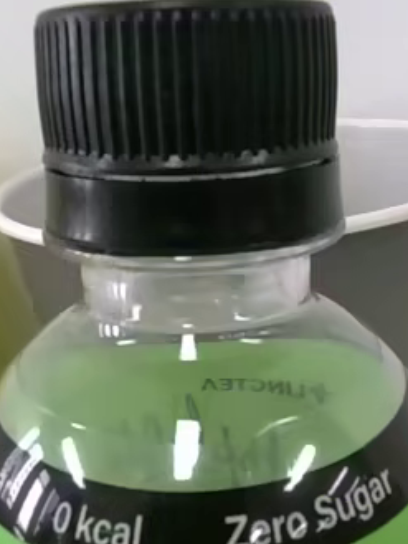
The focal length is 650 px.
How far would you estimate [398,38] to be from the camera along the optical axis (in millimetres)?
328

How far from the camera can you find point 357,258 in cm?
19.2

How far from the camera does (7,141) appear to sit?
0.38 metres

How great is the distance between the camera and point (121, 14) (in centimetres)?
7.3

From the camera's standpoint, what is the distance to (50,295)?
8.85 inches

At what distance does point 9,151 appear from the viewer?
0.38m

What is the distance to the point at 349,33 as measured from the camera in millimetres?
329

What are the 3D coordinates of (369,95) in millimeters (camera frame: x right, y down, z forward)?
(85, -90, 340)

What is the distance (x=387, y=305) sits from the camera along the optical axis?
0.21m

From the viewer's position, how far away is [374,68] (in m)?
0.34
